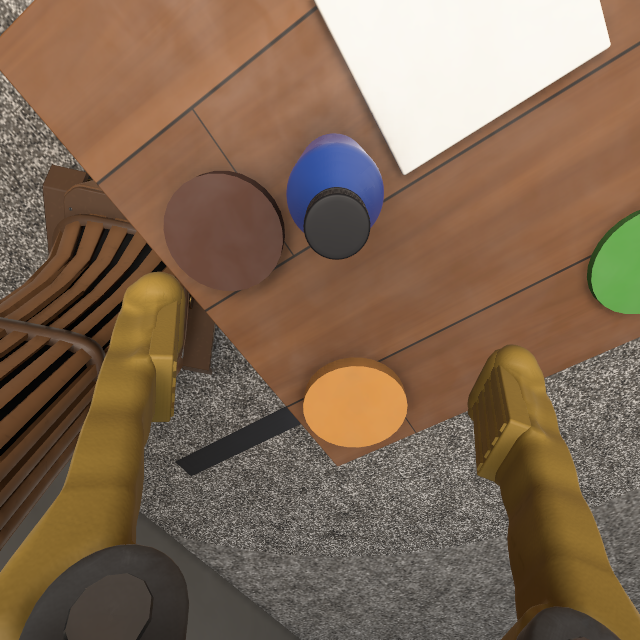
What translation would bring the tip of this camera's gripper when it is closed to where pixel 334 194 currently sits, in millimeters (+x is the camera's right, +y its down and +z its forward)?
(0, -58, 21)

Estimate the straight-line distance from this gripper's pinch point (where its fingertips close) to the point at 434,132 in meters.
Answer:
0.238

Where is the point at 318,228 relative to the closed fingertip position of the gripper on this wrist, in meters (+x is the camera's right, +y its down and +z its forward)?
(-0.006, -0.046, 0.027)

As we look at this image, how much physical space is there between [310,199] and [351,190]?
20mm

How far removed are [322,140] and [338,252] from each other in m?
0.114

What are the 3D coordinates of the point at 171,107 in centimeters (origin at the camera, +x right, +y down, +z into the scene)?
(-11.4, -16.3, 30.3)

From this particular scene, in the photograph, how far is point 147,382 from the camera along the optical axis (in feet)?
0.289

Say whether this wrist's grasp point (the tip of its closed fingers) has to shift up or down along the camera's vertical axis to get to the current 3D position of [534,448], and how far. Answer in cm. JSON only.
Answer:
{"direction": "down", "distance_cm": 2.3}

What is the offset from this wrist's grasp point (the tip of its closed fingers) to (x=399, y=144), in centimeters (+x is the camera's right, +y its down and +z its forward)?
(5.6, -14.4, 16.9)

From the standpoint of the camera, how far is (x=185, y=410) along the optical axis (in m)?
1.482

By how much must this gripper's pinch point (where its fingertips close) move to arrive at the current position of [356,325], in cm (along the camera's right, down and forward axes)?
(3.1, -0.3, 25.3)

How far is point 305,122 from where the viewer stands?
0.306 meters

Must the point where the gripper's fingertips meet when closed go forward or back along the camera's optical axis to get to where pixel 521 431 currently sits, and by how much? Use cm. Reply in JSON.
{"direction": "back", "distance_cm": 3.4}

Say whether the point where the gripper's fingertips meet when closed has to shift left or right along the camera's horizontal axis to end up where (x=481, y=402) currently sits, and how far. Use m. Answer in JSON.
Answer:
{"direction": "right", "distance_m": 0.047}

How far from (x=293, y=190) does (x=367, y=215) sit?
66mm

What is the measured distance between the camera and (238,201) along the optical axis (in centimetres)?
31.7

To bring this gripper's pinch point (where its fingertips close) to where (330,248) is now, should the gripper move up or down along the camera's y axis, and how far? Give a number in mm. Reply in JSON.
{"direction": "up", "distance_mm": 39}

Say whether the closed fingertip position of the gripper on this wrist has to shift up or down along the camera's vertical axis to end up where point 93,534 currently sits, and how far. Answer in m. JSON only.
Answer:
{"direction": "down", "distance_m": 0.023}

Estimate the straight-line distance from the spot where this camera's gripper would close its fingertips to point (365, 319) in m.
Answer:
0.253

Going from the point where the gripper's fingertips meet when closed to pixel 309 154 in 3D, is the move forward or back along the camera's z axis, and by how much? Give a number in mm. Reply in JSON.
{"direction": "forward", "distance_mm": 74}
